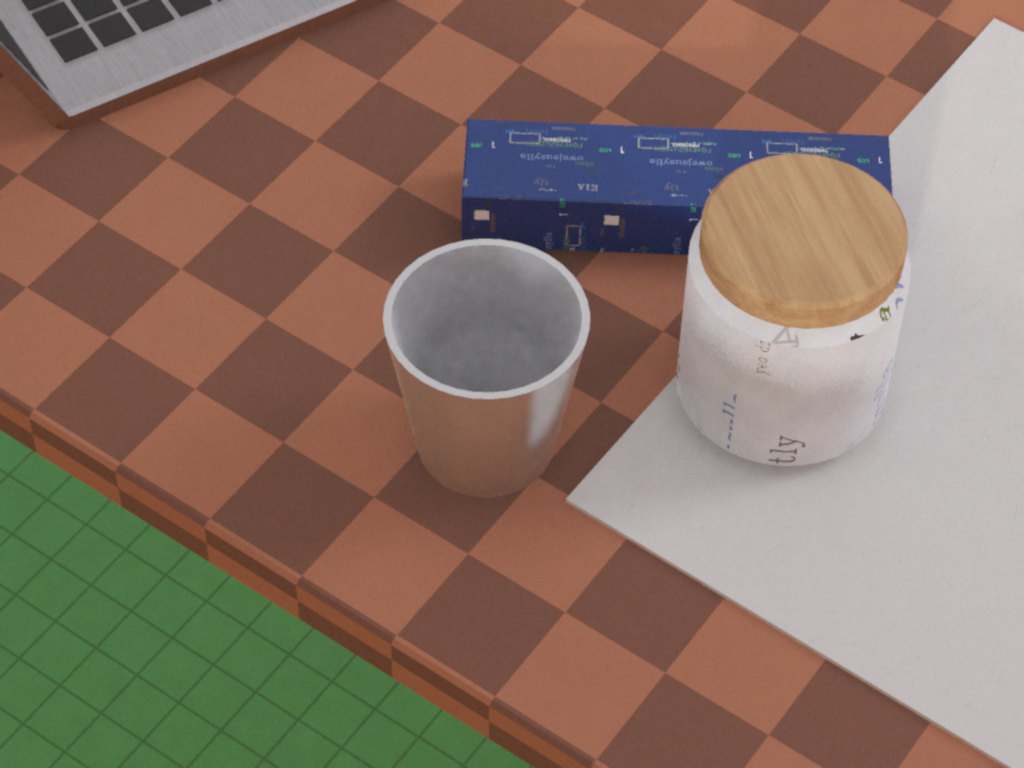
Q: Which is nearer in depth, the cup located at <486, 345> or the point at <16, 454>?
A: the cup located at <486, 345>
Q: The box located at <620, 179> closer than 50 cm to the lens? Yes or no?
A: no
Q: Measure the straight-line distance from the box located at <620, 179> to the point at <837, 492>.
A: 16 cm
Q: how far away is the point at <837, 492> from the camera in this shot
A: 101 cm
